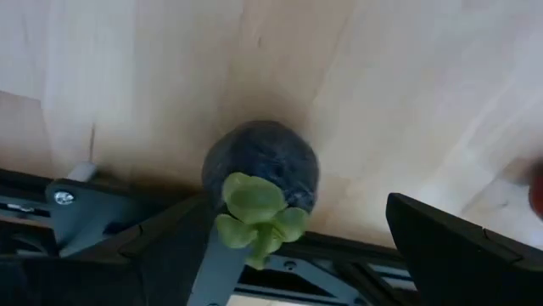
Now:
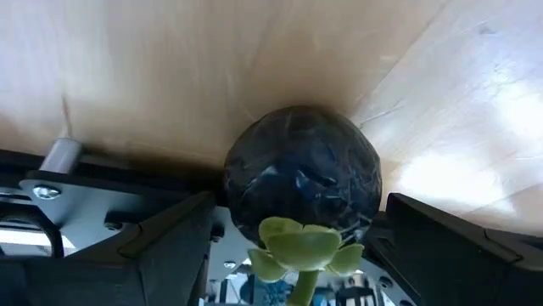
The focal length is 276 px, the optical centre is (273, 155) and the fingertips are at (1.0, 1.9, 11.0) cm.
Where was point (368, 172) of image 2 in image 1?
[303, 157]
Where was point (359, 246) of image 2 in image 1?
[301, 210]
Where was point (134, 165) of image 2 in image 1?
[133, 187]
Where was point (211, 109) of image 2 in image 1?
[194, 130]
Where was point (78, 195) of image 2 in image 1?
[88, 203]
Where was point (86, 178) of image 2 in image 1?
[97, 187]
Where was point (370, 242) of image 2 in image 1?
[342, 265]
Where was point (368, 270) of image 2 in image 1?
[345, 293]
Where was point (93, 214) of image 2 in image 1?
[96, 227]
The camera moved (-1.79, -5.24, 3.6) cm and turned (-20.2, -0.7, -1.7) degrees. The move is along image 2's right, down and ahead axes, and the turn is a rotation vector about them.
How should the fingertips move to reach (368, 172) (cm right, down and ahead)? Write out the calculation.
Match in image 1: (303, 157)
Lens distortion: small
Corrected for the turn = (303, 157) rotated by (20.2, 0.7, 1.7) degrees = (310, 57)
Parallax in y = 57 − 172 = -115 px
Pixels from centre = 57 − 155 = -98 px
Depth = (focal length × move down − pixels from centre × move ahead) / parallax = (276 × (-5.24) − (-98) × 3.6) / (-115) = (-1446.24 − (-352.8)) / (-115) = -1093.44 / (-115) = 9.5 cm
Right of the camera = (x − centre x) × depth / focal length = (368 − 273) × 9.5 / 276 = 3.3 cm
Down from the camera = (y − centre y) × depth / focal length = (172 − 155) × 9.5 / 276 = 0.6 cm
Offset = (right, down, depth) − fingertips = (3.3, 0.6, 9.5) − (1.0, 1.9, 11.0) = (2.3, -1.3, -1.5) cm
Would closing now pinch that exact spot? maybe
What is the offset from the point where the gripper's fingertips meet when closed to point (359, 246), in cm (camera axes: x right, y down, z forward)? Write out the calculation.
Match in image 1: (301, 210)
Lens distortion: small
Corrected for the turn = (301, 210) rotated by (20.2, 0.7, 1.7) degrees = (304, 113)
Parallax in y = 113 − 246 = -133 px
Pixels from centre = 113 − 155 = -42 px
Depth = (focal length × move down − pixels from centre × move ahead) / parallax = (276 × (-5.24) − (-42) × 3.6) / (-133) = (-1446.24 − (-151.2)) / (-133) = -1295.04 / (-133) = 9.7 cm
Right of the camera = (x − centre x) × depth / focal length = (359 − 273) × 9.7 / 276 = 3.0 cm
Down from the camera = (y − centre y) × depth / focal length = (246 − 155) × 9.7 / 276 = 3.2 cm
Offset = (right, down, depth) − fingertips = (3.0, 3.2, 9.7) − (1.0, 1.9, 11.0) = (2.0, 1.3, -1.3) cm
Would closing now pinch that exact spot? maybe
